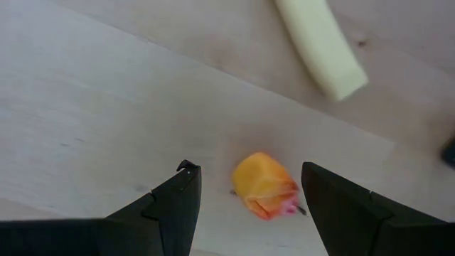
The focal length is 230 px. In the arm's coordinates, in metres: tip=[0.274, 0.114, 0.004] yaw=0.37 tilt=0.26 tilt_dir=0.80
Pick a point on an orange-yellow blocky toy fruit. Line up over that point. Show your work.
Orange-yellow blocky toy fruit: at (266, 188)
Spot straight below the gripper: (250, 170)
Offset right in the image ≈ 0.003 m
Offset up in the image ≈ -0.002 m
Image right, in the arm's axes = (cos(yaw), sin(yaw)) = (cos(0.37), sin(0.37)) = (0.932, 0.362)
Image up, in the arm's axes = (-sin(yaw), cos(yaw)) = (-0.362, 0.932)
Move = offset right × image right + offset up × image up = 0.003 × (0.932, 0.362) + (-0.002) × (-0.362, 0.932) = (0.004, -0.001) m
Goal = tip + move = (0.274, 0.114) + (0.004, -0.001) = (0.278, 0.113) m
Distance to move = √(0.004² + (-0.001)²) = 0.004 m
Already lined up (within 0.02 m)? 0.004 < 0.02, so yes
